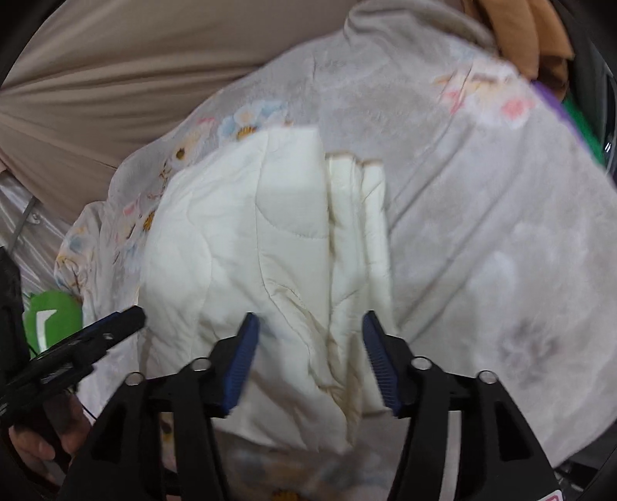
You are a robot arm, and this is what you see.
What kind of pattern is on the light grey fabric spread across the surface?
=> It has a printed pattern of flowers in colours such as pink, orange and blue.
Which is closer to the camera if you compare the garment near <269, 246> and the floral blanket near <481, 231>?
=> garment
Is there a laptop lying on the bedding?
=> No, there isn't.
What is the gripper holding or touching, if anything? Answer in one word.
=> Nothing
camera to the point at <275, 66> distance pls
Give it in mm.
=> 461
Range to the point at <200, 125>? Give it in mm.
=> 490
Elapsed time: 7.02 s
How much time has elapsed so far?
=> 7.02 s
